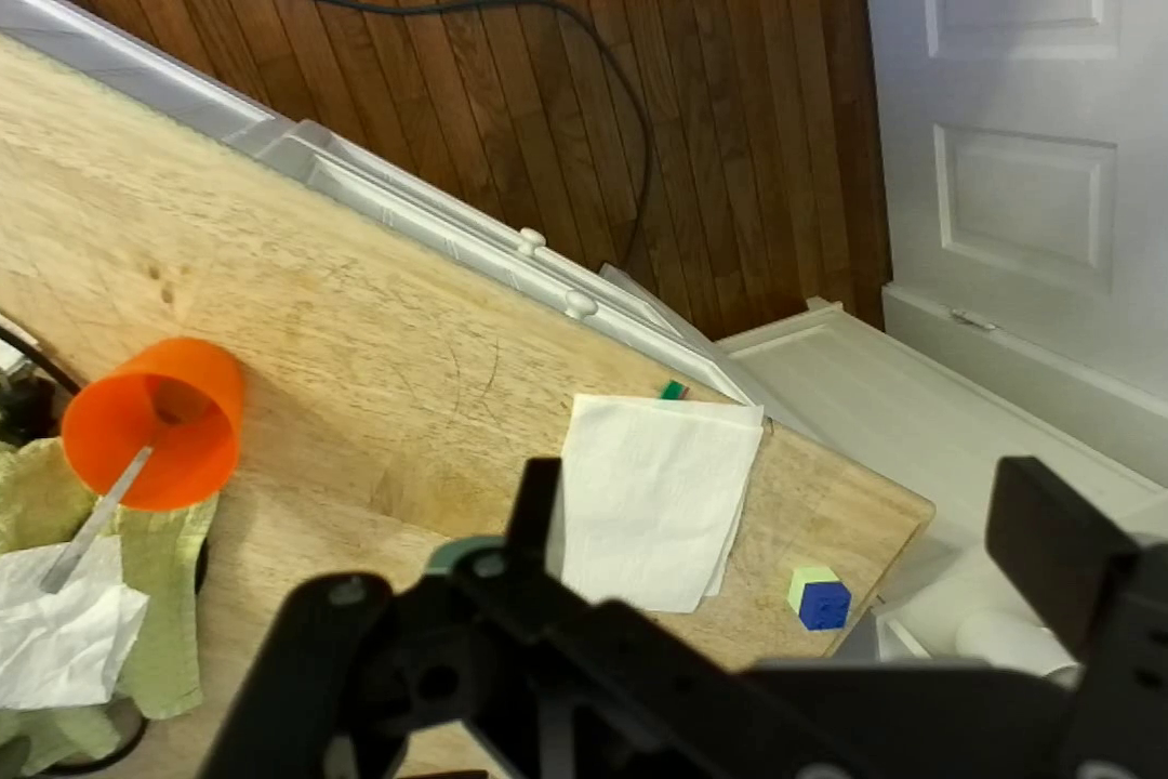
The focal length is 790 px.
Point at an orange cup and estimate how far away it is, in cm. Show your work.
Position in the image: (194, 454)
Opposite edges: (145, 510), (158, 342)
Apparent size = √((158 − 145)² + (510 − 342)²) = 169 px
Physical size ≈ 8.5 cm
Distance from the camera = focal length × physical size / apparent size = 790 × 8.5 / 169 = 39.7 cm
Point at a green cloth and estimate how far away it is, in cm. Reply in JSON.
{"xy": [168, 628], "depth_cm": 46.6}
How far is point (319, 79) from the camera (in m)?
1.189
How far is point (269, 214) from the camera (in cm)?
44.0
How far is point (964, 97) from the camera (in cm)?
119.6
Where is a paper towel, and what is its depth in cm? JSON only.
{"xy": [653, 503], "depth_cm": 57.9}
